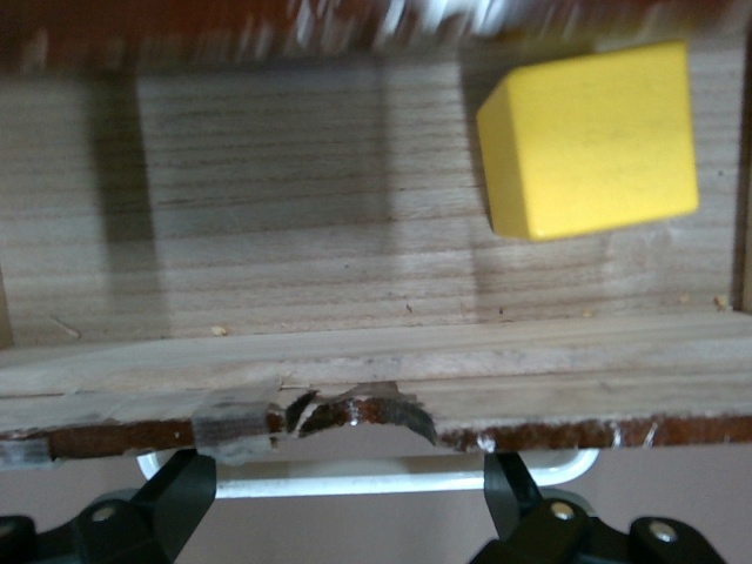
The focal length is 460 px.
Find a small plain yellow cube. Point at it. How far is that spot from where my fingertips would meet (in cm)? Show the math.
Where the fingertips would meet: pixel (351, 459), depth: about 16.4 cm
Small plain yellow cube: pixel (589, 149), depth: about 15.0 cm
Ahead = object depth - fingertip depth = 15.0 - 16.4 = -1.4 cm
Right of the fingertips: about 8.0 cm
Down from the fingertips: about -10.8 cm
Straight-line distance = sqrt(ahead^2 + right^2 + down^2) = sqrt((-1.4)^2 + 8.0^2 + (-10.8)^2) = 13.5 cm
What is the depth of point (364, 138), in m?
0.191
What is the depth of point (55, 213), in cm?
19.3
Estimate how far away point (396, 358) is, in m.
0.150
